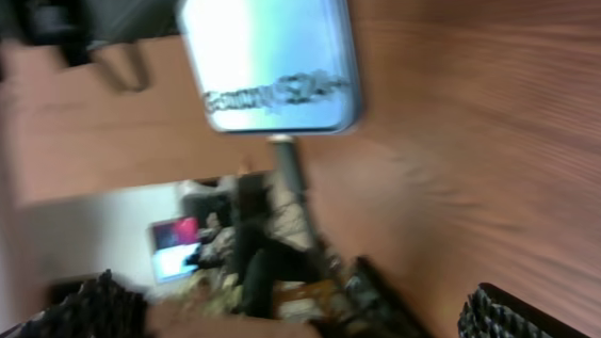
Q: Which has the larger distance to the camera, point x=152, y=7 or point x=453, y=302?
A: point x=453, y=302
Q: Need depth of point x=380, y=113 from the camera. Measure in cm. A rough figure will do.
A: 48
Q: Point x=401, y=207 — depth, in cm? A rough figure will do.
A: 47
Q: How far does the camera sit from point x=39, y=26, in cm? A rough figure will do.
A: 13
